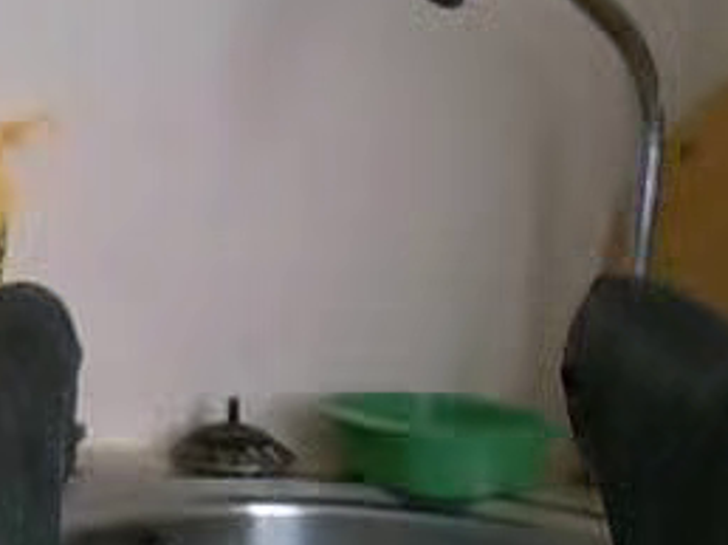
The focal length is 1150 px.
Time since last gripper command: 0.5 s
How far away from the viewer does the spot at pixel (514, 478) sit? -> I'd say 67.4 cm.
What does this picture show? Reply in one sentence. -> It shows a metal sink with a green plastic bowl and a sink strainer on its rim, seen between two dark gripper fingers.
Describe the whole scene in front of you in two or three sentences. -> Your two dark gripper fingers frame the view of a metal sink against a pale wall. A green bowl and a dark metallic strainer with a small upright knob sit along the sink's edge. A curved metal faucet rises on the right, and there are blurry orange-yellow areas at both sides.
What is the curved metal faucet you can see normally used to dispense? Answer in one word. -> Water
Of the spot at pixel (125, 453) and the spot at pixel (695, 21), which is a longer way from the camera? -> the spot at pixel (695, 21)
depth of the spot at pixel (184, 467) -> I'd estimate 66.9 cm.
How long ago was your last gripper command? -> 0.5 s ago
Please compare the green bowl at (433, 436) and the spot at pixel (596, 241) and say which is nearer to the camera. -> The green bowl at (433, 436) is nearer.
